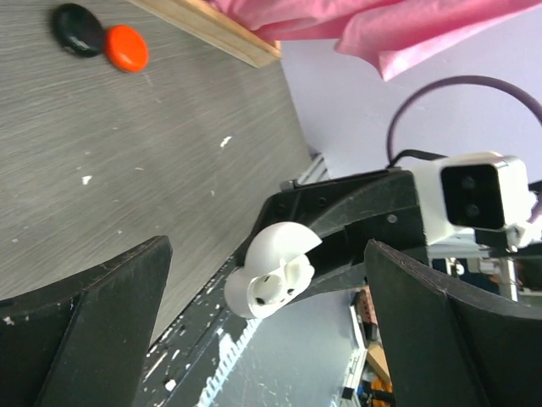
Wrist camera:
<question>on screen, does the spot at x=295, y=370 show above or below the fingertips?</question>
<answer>Below.</answer>
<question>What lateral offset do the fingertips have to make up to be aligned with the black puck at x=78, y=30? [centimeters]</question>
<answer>Left: 18.4 centimeters.</answer>
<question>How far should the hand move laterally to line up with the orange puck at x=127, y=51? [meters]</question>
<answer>Left: 0.156 meters.</answer>
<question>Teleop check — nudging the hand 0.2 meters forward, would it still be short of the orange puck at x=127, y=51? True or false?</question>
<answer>True.</answer>
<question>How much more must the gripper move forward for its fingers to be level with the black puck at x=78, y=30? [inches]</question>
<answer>Approx. 9.7 inches.</answer>
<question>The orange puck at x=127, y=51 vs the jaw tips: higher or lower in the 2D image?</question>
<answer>Higher.</answer>
